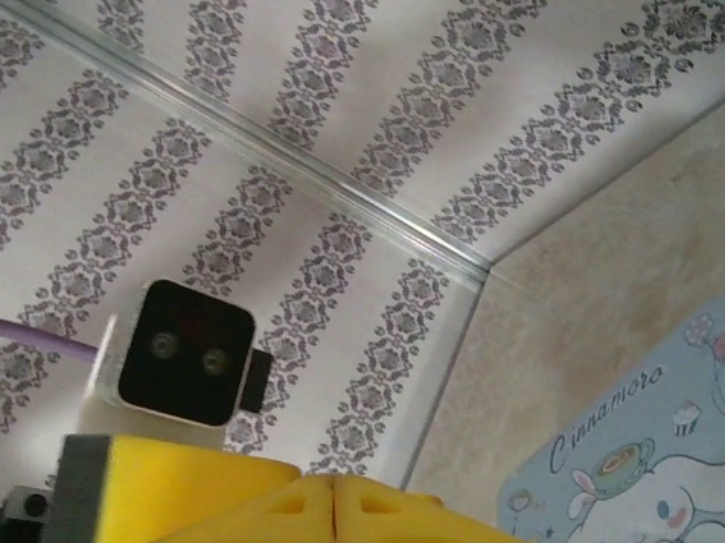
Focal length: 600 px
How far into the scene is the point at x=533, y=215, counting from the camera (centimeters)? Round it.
About 77 centimeters.
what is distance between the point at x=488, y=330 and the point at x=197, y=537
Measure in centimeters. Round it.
About 69 centimeters.
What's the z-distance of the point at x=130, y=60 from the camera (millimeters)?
About 824 millimeters.
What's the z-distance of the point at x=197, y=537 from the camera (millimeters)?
About 69 millimeters.
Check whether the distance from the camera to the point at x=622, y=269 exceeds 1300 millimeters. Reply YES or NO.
NO.
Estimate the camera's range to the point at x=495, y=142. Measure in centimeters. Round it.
About 69 centimeters.
